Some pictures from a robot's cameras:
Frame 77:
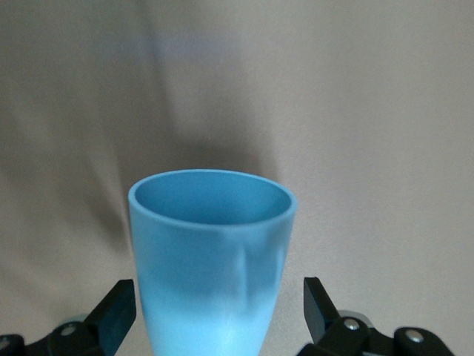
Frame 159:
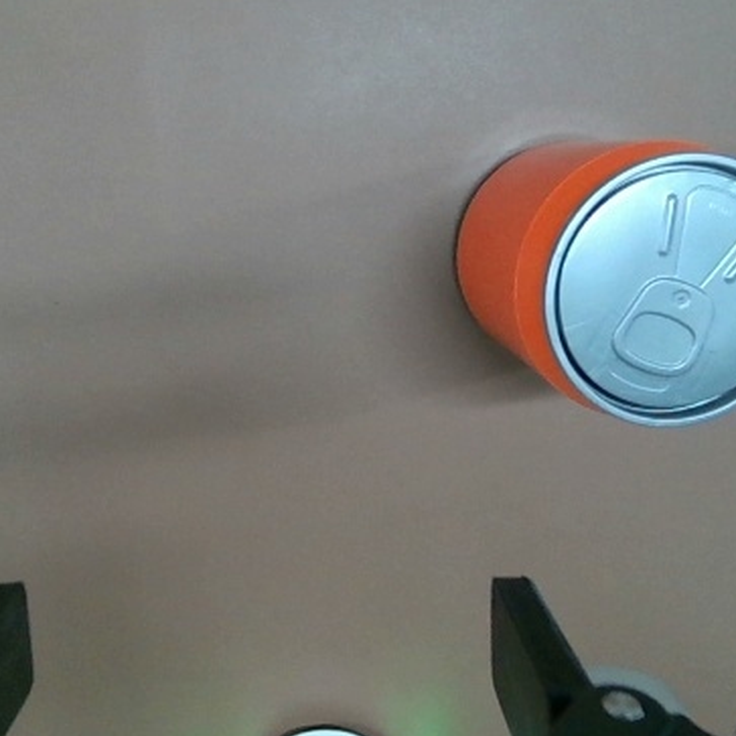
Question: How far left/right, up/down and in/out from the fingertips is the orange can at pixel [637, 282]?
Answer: right by 20.6 centimeters, up by 3.8 centimeters and forward by 30.4 centimeters

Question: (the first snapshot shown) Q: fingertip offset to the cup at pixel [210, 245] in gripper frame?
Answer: left by 0.0 centimeters, up by 4.1 centimeters and back by 5.1 centimeters

